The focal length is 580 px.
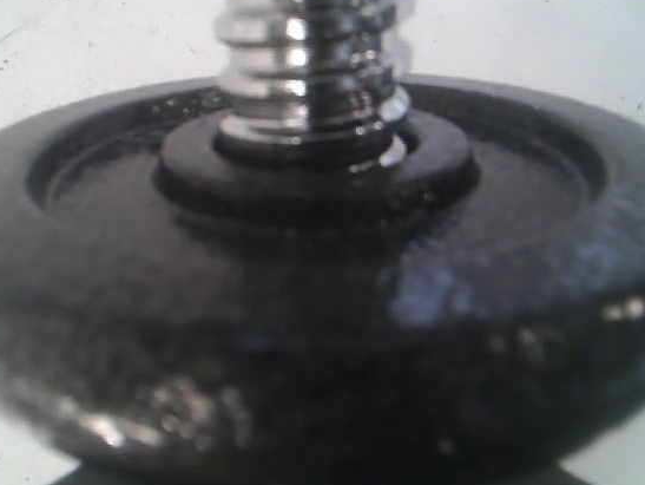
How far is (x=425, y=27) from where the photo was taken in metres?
0.18

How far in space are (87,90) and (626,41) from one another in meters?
0.17

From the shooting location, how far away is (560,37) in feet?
0.56

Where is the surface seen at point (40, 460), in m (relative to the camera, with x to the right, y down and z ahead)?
(-0.098, 0.075, 0.205)

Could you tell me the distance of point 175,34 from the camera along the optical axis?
18.7 centimetres

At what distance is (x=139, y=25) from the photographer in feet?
0.62

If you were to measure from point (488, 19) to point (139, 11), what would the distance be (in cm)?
11.2

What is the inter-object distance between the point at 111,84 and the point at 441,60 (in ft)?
0.35

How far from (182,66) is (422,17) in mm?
79

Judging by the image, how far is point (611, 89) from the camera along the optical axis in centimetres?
16.9

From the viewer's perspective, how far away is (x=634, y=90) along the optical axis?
168 millimetres

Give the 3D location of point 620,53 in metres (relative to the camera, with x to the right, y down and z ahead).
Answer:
(0.086, -0.054, 0.168)

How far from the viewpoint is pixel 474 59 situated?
0.17m

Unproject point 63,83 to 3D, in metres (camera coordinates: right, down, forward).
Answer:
(-0.088, -0.054, 0.193)

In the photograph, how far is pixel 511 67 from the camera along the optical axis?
0.17m

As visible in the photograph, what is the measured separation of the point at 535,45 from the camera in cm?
17.1
